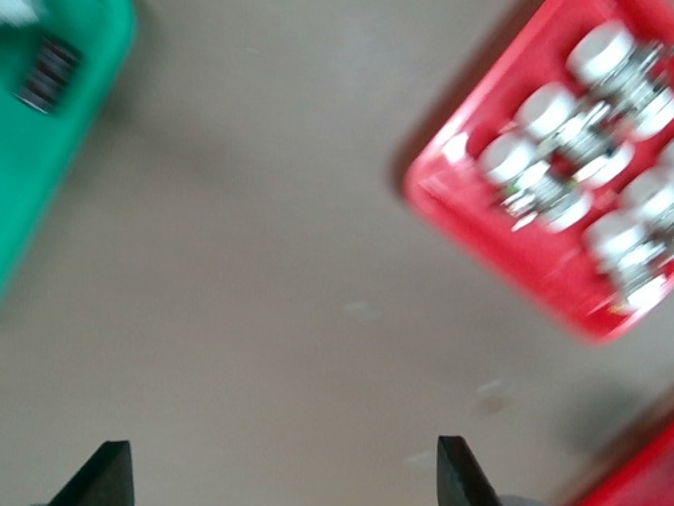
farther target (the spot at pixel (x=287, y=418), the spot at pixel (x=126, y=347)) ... spot at pixel (x=287, y=418)
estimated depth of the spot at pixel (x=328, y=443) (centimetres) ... 60.7
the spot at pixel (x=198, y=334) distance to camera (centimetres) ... 50.8
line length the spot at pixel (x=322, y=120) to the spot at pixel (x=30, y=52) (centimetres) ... 22.8
